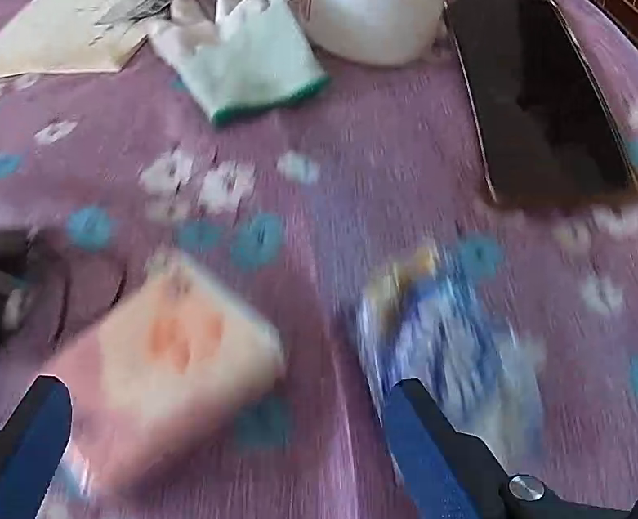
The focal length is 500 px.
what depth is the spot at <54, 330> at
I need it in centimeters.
18.8 centimeters.

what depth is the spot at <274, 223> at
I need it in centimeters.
20.8 centimeters.

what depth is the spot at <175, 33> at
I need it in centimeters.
28.5 centimeters.

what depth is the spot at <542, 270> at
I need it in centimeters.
19.5 centimeters.

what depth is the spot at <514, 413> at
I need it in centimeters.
13.9 centimeters.

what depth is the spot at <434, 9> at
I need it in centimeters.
25.2 centimeters.

